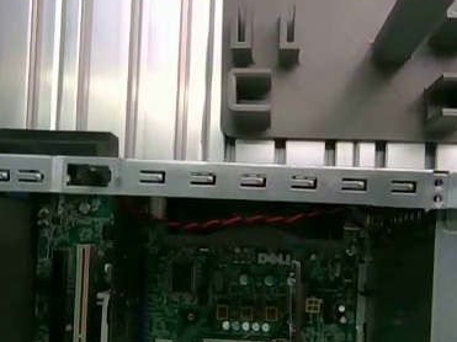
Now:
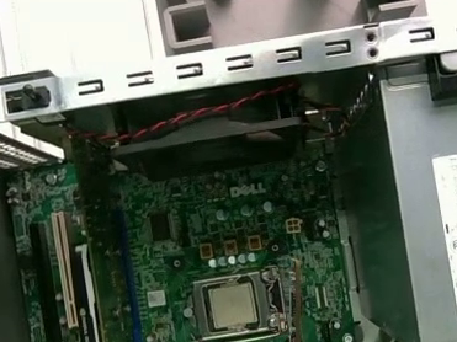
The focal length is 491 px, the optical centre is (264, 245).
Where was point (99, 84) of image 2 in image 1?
[161, 175]
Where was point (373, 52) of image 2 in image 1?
[438, 198]
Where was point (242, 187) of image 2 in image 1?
[270, 255]
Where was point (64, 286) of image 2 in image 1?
[76, 317]
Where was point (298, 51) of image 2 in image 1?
[364, 182]
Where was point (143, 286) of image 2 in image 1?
[153, 331]
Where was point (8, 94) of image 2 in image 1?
[69, 166]
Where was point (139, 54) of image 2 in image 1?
[195, 101]
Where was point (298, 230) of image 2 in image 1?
[317, 311]
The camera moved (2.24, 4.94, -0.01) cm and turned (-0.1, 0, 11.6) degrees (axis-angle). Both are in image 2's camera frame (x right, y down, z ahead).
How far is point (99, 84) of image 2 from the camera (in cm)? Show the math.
In image 1: (161, 175)
Lens distortion: small
With the camera's turn undone = (161, 175) rotated by (0.1, 0, -11.6) degrees = (149, 196)
Disparity in y = 196 - 84 = 112 px
Pixels from centre = 196 - 245 = -49 px
Depth = (focal length * move down - pixels from centre * move ahead) / disparity = (491 * 4.94 - (-49) * (-0.01)) / 112 = (2425.54 - 0.49) / 112 = 2425.05 / 112 = 21.7 cm
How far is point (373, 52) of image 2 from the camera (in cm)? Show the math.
In image 1: (438, 198)
Lens distortion: small
With the camera's turn undone = (438, 198) rotated by (0.1, 0, -11.6) degrees = (425, 163)
Disparity in y = 163 - 52 = 111 px
Pixels from centre = 163 - 245 = -82 px
Depth = (focal length * move down - pixels from centre * move ahead) / disparity = (491 * 4.94 - (-82) * (-0.01)) / 111 = (2425.54 - 0.82) / 111 = 2424.72 / 111 = 21.8 cm
